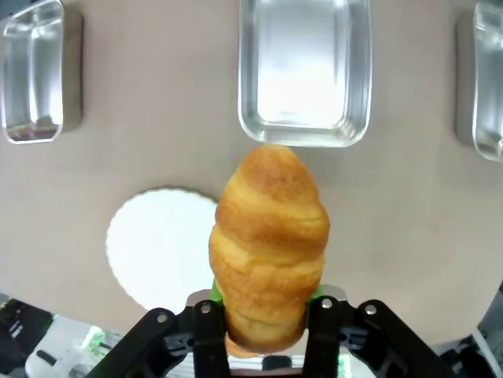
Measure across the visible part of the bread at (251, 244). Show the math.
Actual span: about 4.6 cm
Edges: (210, 235), (323, 262)
Span in pixels = sqrt((323 - 210)^2 + (262 - 235)^2) = 116 px
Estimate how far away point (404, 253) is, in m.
0.361
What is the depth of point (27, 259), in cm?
43.1
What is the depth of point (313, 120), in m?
0.307
